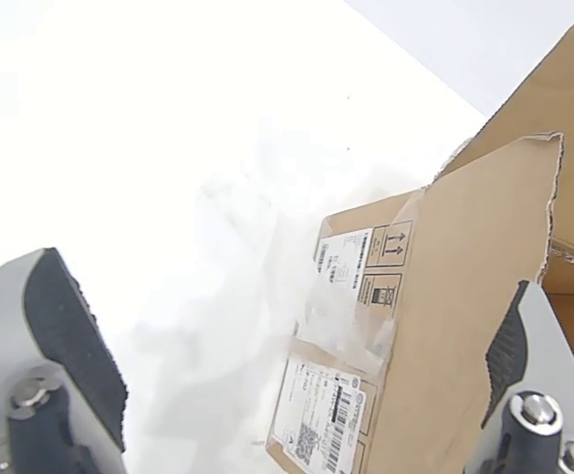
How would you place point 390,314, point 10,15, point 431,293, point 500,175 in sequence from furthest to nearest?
point 10,15 > point 390,314 > point 431,293 > point 500,175

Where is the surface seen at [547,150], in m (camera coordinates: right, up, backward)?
(0.112, 0.037, -0.185)

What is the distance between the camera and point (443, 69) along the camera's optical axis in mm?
1316

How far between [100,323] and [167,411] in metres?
0.096

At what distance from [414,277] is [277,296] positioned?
7.10 inches

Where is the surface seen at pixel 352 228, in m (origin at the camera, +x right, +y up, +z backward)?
(0.057, 0.007, -0.379)

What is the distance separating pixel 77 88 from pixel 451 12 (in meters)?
1.312

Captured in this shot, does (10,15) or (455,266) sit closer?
(455,266)

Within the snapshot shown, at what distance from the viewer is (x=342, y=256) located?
0.378 meters

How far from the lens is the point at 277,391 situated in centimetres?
41.3

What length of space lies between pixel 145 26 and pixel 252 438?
38.7 cm

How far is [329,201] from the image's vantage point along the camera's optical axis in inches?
17.78

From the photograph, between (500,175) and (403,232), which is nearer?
(500,175)

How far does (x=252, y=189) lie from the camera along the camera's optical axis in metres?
0.421

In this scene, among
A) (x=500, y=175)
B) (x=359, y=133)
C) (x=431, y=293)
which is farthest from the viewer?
(x=359, y=133)

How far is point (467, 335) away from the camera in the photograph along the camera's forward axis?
20.7 cm

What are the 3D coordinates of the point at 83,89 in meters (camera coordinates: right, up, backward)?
(-0.170, 0.123, -0.371)

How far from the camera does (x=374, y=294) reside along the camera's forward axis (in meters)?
0.310

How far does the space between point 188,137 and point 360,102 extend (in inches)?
7.51

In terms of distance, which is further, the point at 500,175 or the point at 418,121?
the point at 418,121

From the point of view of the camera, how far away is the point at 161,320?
380 mm

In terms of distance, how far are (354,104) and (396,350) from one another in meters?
0.293

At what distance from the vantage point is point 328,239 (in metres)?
0.423
